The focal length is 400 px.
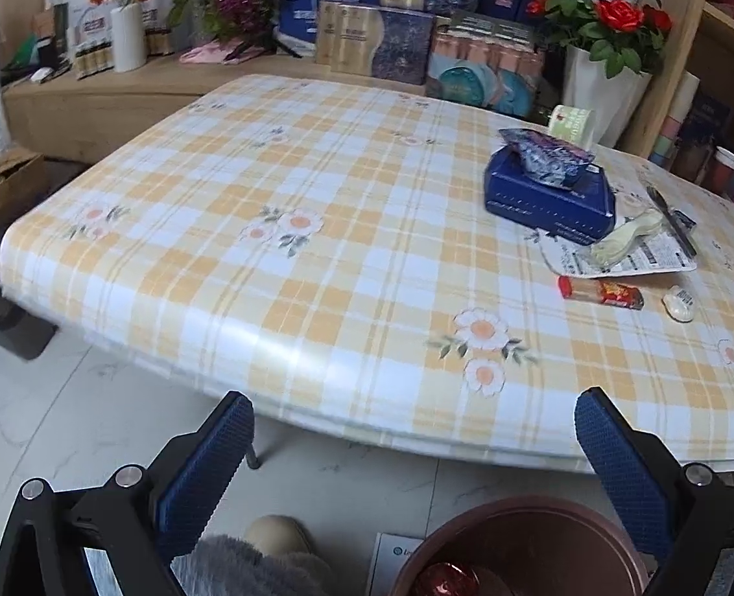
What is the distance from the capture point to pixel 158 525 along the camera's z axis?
60 millimetres

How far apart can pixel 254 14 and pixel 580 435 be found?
43.66 inches

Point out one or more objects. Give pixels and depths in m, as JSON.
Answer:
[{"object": "checked table", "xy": [317, 262], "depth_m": 0.298}, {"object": "red wrapper", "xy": [602, 293], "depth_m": 0.295}, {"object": "crumpled blue bag", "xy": [544, 157], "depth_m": 0.325}, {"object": "blue box", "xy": [550, 213], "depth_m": 0.331}, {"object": "brown bin", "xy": [583, 534], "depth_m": 0.313}, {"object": "paper sheet", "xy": [661, 254], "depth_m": 0.305}]

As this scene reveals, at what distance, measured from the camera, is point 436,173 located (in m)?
0.422

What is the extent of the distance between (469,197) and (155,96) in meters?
0.786

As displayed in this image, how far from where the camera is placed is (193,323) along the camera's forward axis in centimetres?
25.2

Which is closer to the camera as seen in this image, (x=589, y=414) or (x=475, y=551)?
(x=589, y=414)

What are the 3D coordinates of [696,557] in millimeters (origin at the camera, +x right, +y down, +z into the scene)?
(50, 43, 37)

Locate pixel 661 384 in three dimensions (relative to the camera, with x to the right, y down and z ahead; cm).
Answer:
(21.8, 6.9, 23.6)

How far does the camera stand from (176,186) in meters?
0.358

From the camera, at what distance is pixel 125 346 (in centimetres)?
26.1

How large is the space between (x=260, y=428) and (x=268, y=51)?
0.930 meters

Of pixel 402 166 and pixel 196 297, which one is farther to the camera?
pixel 402 166

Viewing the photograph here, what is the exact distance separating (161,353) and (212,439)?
200 millimetres

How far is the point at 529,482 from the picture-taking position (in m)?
0.656

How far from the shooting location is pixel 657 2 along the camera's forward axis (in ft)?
1.417

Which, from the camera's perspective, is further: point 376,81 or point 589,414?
point 376,81

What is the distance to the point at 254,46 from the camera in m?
0.883
